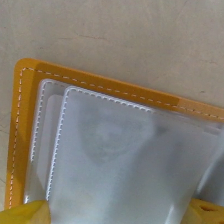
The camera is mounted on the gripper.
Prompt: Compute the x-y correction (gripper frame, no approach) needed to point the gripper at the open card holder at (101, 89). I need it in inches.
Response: Left by 0.2 inches and up by 2.0 inches.

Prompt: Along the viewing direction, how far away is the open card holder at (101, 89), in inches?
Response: About 3.2 inches.

